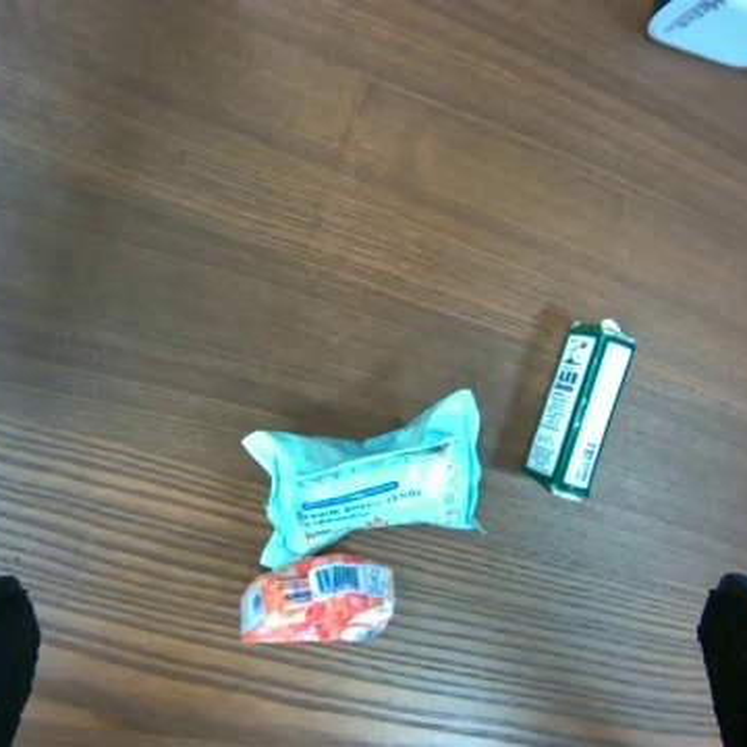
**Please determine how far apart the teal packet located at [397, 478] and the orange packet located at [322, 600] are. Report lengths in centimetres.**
roughly 7.0 cm

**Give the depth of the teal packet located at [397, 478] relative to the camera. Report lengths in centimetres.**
roughly 33.6 cm

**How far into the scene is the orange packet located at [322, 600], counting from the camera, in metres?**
roughly 0.330 m

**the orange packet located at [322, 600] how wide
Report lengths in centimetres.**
roughly 4.0 cm

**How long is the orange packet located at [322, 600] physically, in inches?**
roughly 2.9 in

